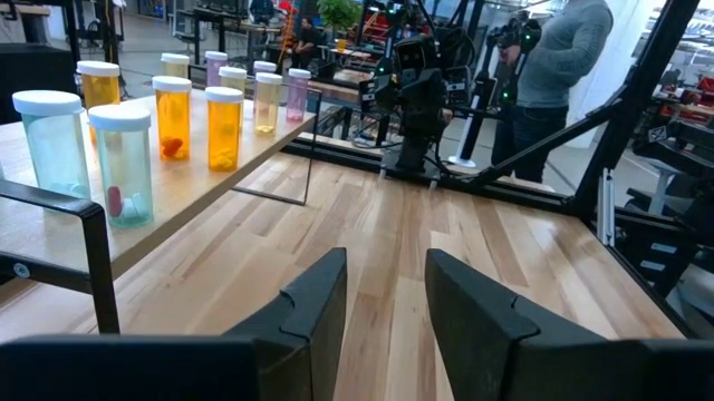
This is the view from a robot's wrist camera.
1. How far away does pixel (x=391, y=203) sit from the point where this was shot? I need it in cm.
About 63.0cm.
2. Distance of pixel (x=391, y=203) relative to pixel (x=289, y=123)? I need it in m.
About 0.256m.
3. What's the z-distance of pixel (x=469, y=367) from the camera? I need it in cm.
About 7.7cm.
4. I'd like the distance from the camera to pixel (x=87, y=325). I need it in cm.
About 30.0cm.
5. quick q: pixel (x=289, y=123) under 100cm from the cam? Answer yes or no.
Yes.
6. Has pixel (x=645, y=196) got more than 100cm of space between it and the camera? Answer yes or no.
Yes.
